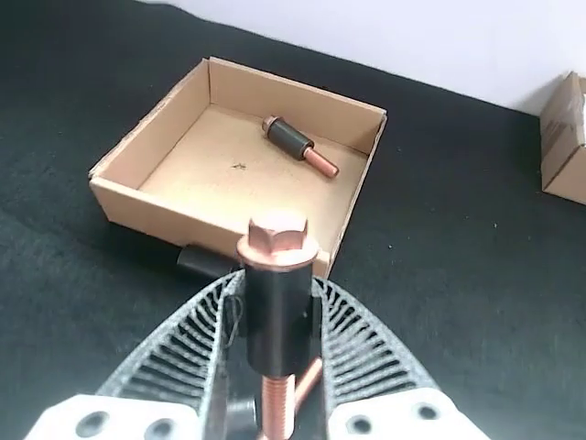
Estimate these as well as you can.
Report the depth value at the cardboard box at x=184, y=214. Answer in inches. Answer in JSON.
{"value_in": 9.9}

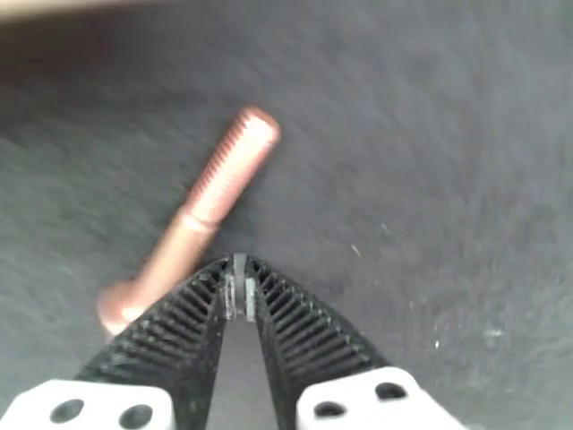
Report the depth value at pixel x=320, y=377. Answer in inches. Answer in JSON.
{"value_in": 3.1}

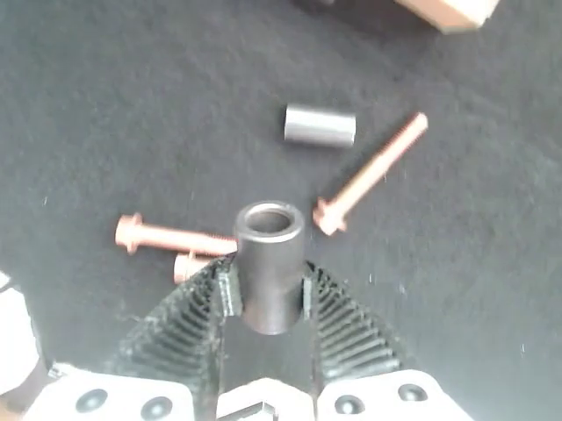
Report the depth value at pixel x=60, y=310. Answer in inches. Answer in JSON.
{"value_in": 9.9}

